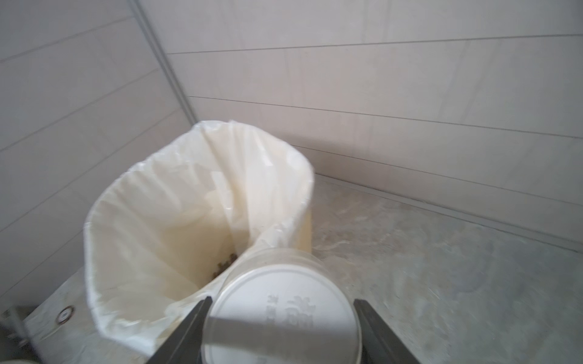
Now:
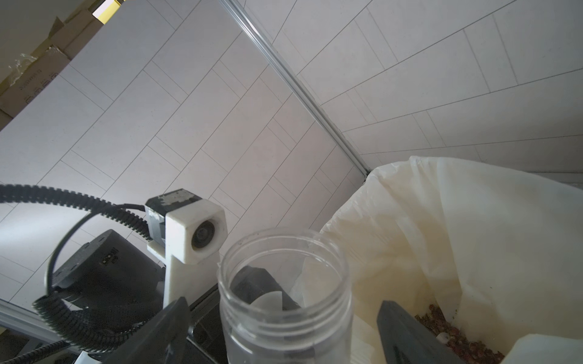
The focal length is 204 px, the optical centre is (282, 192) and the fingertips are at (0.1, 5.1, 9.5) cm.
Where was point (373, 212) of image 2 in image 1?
[192, 160]
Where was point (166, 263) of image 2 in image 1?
out of view
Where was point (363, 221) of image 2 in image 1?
[181, 168]
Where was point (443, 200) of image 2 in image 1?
[246, 165]
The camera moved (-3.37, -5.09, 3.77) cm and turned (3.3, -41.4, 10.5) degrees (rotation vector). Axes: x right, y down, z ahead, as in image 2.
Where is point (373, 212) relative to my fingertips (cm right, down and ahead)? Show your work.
Same point in image 1: (192, 160)
Lens distortion: small, but non-square pixels can throw off triangulation
Depth ~ 31.4 cm
Right of the camera ~ 13.9 cm
Down from the camera ~ 2.8 cm
Offset = (right, down, depth) - fingertips = (13.9, 2.8, 31.4) - (0.1, 5.1, 9.5) = (13.8, -2.3, 21.9) cm
Would closing now pinch that exact spot? no
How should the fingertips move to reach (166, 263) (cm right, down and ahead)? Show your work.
Same point in image 1: out of view, so can't triangulate
Depth ~ 14.3 cm
Right of the camera ~ -8.1 cm
Down from the camera ~ 4.6 cm
Offset = (right, down, depth) - fingertips = (-8.1, 4.6, 14.3) - (0.1, 5.1, 9.5) = (-8.2, -0.5, 4.8) cm
Would closing now pinch that exact spot? no
